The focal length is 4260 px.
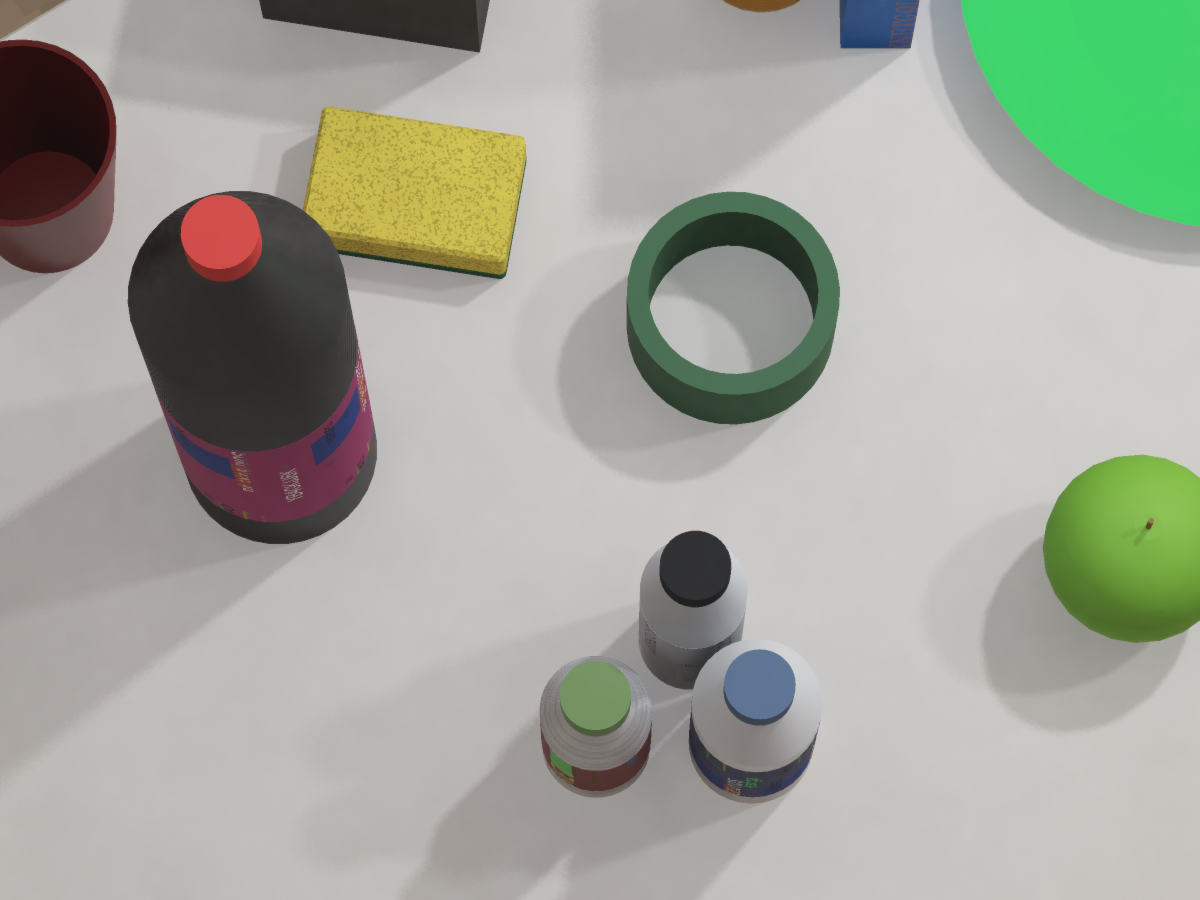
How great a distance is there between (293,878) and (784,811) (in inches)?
8.63

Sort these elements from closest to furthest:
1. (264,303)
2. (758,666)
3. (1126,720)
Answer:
(264,303) < (758,666) < (1126,720)

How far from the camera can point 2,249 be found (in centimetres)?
191.8

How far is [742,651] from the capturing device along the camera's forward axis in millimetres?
1814

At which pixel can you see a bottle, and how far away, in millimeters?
(596,726), 1797 millimeters

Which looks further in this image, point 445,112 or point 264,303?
point 445,112

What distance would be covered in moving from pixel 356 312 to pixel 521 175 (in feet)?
0.322

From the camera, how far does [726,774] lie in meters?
1.843

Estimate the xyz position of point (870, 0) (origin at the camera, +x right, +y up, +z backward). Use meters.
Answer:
(0.122, 0.203, -1.928)

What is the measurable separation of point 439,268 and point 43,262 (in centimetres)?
18.0

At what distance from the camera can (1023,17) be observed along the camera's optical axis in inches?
77.88

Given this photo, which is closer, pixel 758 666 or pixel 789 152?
pixel 758 666

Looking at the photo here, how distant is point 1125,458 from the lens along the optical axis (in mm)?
1874

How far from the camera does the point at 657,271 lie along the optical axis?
1.933 meters

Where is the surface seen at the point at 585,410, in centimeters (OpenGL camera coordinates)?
(-0.7, 1.8, -194.0)

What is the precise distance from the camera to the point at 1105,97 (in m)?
1.974

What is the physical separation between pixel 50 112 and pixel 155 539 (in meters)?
0.200

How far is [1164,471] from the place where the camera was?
1862mm
